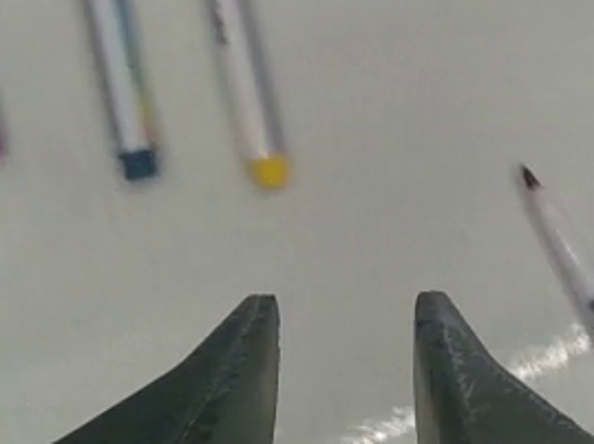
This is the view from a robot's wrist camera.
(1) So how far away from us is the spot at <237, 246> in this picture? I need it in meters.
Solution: 0.237
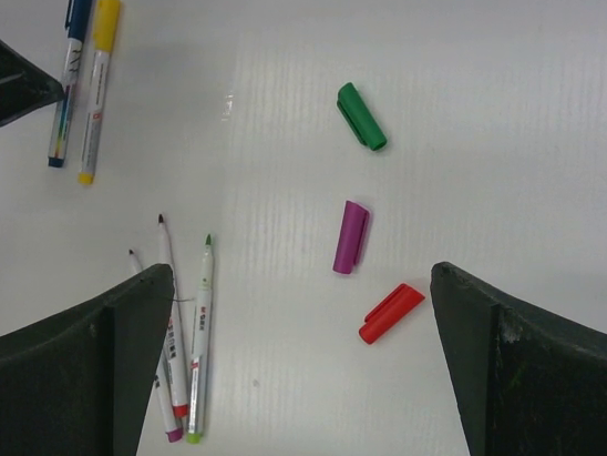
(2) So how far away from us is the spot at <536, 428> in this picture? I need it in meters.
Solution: 0.083
